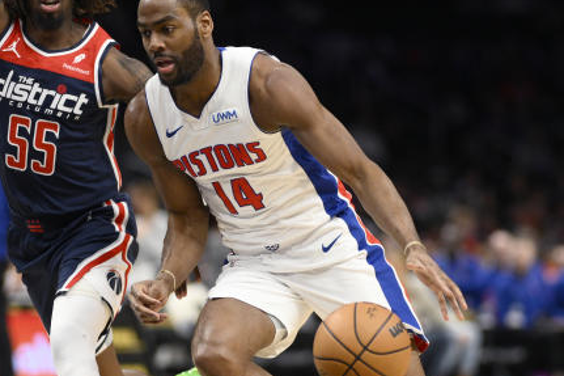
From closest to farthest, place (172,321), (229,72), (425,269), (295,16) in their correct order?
(425,269)
(229,72)
(172,321)
(295,16)

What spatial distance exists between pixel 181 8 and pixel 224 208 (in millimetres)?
794

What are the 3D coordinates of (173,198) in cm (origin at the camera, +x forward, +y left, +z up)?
(616, 40, -4)

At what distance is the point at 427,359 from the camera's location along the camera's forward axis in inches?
692

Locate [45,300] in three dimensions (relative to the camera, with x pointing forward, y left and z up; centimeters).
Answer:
(627, 89, -42)

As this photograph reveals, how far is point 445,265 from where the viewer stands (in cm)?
1963

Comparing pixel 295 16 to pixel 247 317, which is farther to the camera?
pixel 295 16

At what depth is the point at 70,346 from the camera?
19.2 ft

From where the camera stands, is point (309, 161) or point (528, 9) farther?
point (528, 9)

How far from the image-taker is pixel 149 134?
6.08m

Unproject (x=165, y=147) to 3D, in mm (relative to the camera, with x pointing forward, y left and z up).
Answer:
(6019, 420, 146)

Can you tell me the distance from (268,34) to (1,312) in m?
18.7

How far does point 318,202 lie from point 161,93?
70 cm

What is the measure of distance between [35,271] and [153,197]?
933cm

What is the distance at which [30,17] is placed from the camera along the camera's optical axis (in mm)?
6222

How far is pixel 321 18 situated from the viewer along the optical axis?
106 ft

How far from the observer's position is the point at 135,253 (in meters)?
6.34

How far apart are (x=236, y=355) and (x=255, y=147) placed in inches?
29.1

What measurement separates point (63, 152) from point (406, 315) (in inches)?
54.4

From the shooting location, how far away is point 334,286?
6093mm

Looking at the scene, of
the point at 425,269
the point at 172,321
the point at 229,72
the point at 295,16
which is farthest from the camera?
the point at 295,16

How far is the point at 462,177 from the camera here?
28794 millimetres

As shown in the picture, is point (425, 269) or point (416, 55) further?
point (416, 55)
